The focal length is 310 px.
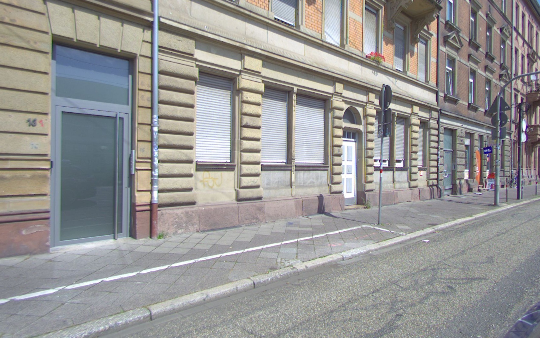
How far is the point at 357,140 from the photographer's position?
10943mm

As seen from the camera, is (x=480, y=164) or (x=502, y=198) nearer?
(x=502, y=198)

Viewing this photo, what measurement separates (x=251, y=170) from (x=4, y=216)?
454cm

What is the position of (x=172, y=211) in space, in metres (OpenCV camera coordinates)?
(-1.95, 0.81, 6.34)

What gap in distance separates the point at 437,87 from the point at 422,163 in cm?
343

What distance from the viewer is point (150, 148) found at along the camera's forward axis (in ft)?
20.0

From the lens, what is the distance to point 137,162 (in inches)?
235

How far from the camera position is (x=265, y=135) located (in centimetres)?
823

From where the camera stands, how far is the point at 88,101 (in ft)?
18.4

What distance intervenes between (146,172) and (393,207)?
26.7 feet

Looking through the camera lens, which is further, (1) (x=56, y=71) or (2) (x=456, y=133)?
(2) (x=456, y=133)

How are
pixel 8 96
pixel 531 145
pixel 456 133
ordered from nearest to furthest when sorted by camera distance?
1. pixel 8 96
2. pixel 456 133
3. pixel 531 145

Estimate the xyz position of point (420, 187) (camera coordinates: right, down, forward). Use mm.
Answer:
(6488, 778, 13311)

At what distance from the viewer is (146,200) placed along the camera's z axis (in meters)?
6.04

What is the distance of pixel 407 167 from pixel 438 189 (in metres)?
2.82

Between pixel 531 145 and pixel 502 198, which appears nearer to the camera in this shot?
pixel 502 198

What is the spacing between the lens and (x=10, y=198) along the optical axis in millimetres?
4814

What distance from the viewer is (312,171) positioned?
9136 millimetres

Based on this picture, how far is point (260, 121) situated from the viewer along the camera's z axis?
7.70 m

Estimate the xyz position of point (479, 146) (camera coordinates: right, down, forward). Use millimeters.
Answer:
(12263, -1269, 17973)

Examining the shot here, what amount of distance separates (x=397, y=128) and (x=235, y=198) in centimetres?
830

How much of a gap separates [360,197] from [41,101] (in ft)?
30.2

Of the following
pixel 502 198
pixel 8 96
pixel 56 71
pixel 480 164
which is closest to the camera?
pixel 8 96
